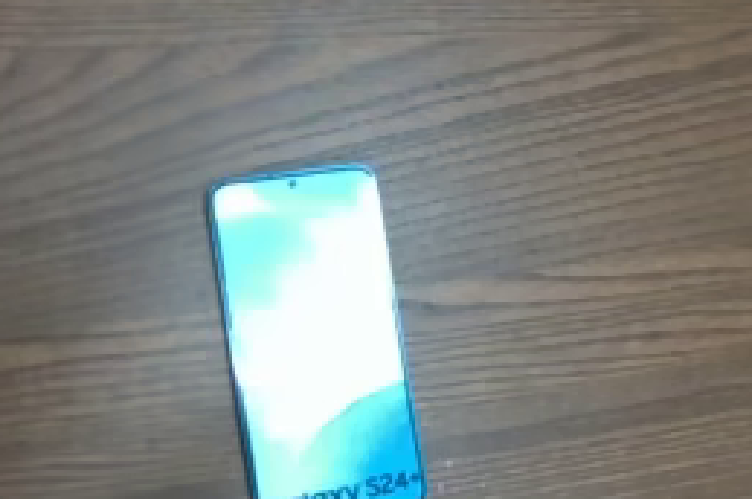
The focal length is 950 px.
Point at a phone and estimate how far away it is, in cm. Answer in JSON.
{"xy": [300, 233], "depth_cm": 42.4}
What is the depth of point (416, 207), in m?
0.45
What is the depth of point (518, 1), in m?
0.48
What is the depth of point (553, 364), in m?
0.46
